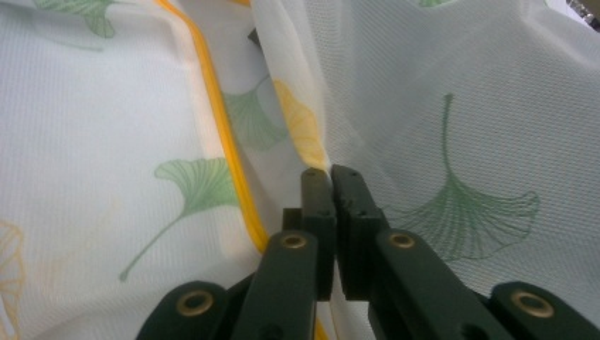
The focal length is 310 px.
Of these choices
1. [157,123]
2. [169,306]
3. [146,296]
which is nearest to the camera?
[169,306]

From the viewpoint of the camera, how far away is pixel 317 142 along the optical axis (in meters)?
0.12

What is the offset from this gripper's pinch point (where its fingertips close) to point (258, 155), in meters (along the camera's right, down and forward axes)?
(-0.029, -0.014, 0.036)

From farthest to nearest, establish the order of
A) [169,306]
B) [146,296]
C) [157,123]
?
1. [157,123]
2. [146,296]
3. [169,306]

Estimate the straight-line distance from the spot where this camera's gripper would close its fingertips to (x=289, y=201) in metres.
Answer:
0.03

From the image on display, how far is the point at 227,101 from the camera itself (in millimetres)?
160

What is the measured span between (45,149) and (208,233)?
0.08 metres

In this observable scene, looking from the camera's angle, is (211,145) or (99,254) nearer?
(99,254)

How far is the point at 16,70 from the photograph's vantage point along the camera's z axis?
136mm

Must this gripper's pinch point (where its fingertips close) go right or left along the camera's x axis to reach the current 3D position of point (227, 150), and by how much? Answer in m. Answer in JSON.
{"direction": "left", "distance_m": 0.043}

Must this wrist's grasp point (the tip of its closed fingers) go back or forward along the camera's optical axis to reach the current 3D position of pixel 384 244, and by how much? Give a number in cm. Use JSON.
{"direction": "back", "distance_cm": 4.6}

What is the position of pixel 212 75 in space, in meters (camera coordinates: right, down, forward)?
(-0.046, -0.050, 0.165)

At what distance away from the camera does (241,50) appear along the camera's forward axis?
0.575 ft

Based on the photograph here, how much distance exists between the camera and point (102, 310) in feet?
0.36

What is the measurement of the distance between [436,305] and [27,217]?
14.2cm

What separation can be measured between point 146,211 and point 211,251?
0.123ft

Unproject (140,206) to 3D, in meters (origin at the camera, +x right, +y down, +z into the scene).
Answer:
(-0.066, 0.015, 0.127)

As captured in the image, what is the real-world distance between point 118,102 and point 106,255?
0.07 meters

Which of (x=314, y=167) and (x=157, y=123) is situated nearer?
(x=314, y=167)

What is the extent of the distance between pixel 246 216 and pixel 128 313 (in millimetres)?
53

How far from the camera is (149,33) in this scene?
0.537 ft

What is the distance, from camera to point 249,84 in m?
0.17

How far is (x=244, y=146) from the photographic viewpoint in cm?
15.2

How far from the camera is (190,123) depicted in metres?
0.15

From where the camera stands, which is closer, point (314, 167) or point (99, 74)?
point (314, 167)

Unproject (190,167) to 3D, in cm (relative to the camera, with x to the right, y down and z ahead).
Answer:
(-4.9, -0.1, 13.9)

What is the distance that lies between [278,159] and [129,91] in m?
0.08
